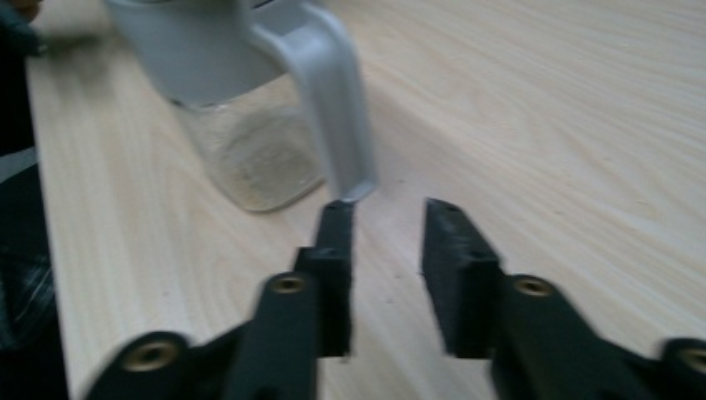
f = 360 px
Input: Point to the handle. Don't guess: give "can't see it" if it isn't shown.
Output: (333, 100)
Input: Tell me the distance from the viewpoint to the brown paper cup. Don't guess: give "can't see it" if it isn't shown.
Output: can't see it
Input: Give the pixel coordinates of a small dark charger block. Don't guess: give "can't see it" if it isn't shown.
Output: can't see it
